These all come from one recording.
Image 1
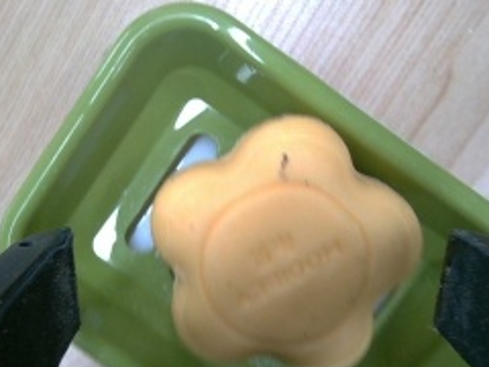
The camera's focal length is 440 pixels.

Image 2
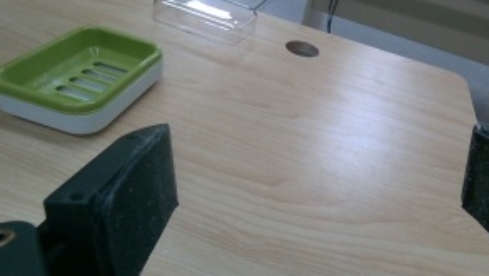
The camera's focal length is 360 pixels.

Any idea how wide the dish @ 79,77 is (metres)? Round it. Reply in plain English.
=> Somewhere near 0.14 meters.
